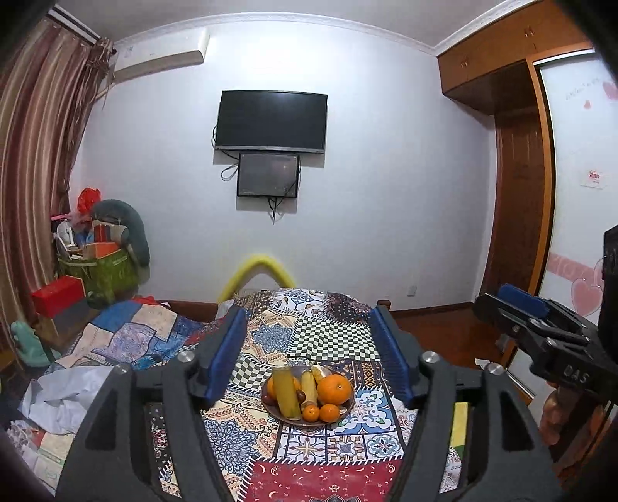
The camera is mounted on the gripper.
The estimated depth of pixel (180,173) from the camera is 55 inches.
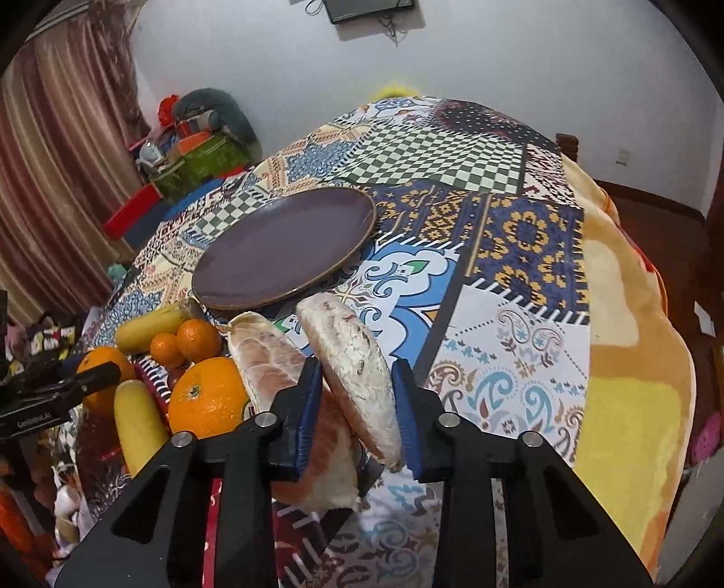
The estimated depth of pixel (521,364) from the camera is 5 inches.
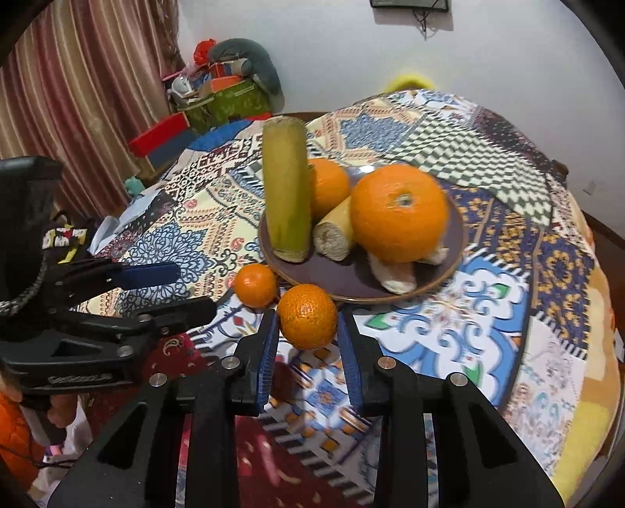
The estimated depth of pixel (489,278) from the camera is 6 inches.
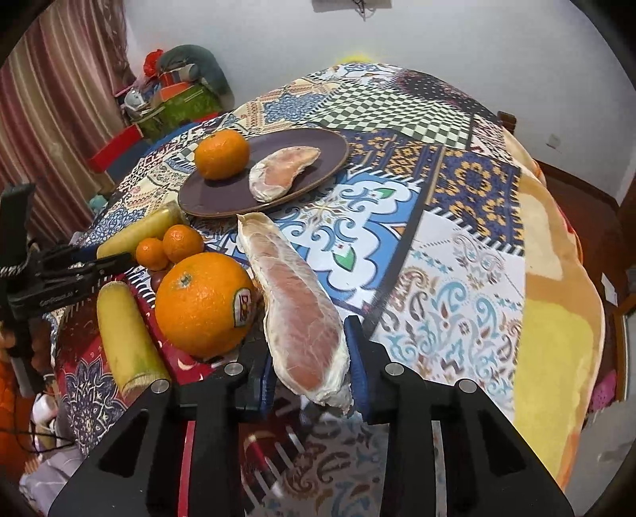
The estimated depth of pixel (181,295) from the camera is 4 inches.
